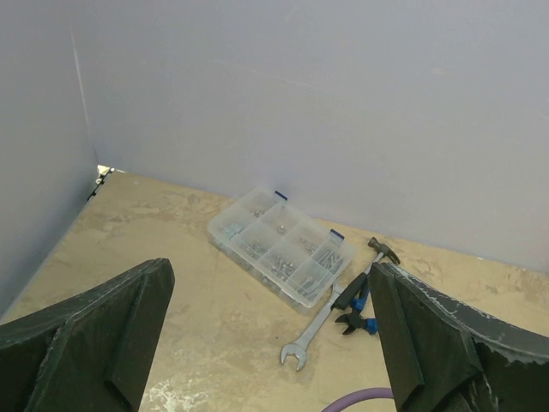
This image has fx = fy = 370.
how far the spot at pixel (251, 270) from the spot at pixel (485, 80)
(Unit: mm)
417 millimetres
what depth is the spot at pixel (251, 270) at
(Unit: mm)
560 millimetres
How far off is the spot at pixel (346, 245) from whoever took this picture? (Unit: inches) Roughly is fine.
23 inches
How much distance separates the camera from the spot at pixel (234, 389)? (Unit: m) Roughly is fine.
0.45 metres
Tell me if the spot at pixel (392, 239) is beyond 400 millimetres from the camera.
Yep
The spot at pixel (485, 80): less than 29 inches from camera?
Yep
